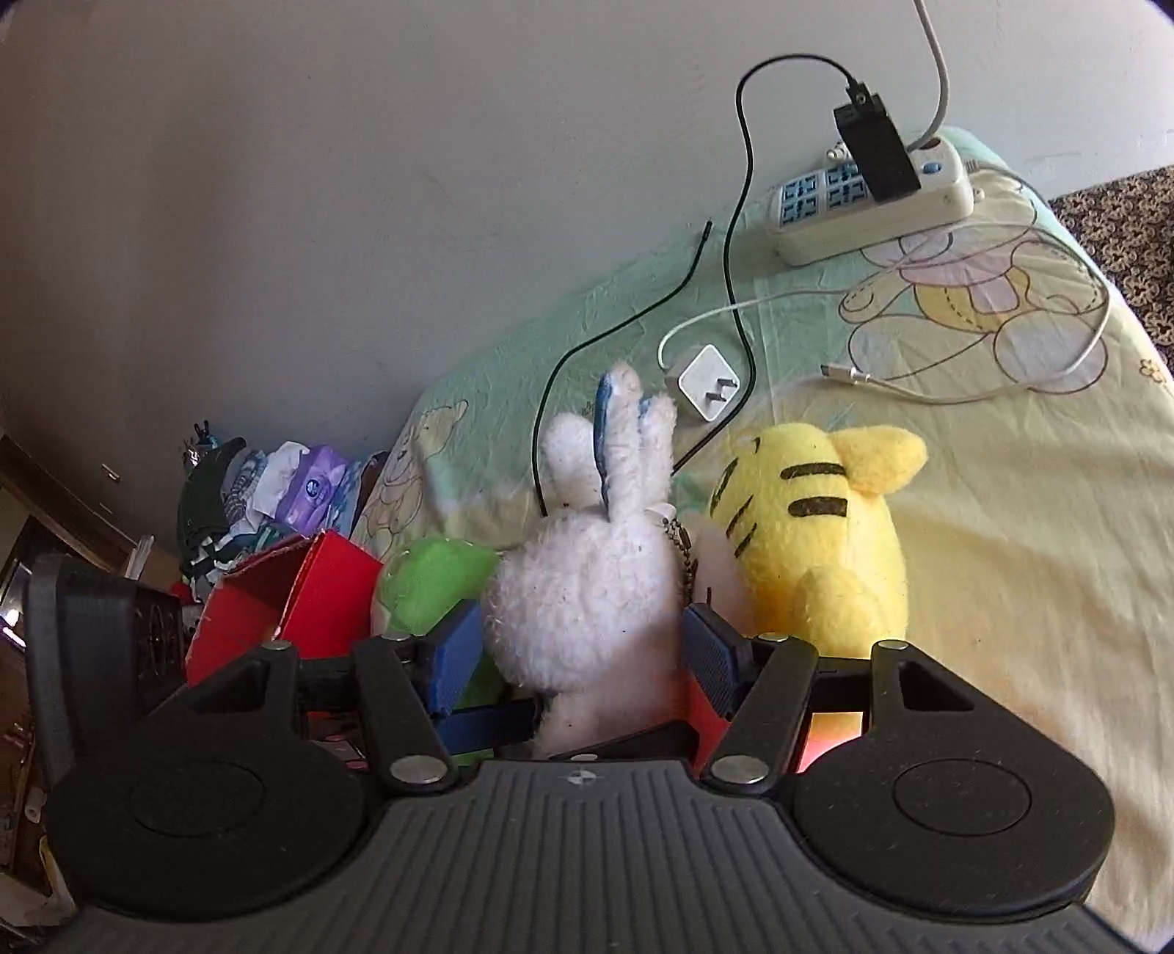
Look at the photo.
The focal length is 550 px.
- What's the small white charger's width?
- about 4.3 centimeters
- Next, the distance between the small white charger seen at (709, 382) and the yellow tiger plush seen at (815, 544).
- about 21.4 centimeters
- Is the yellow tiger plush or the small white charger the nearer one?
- the yellow tiger plush
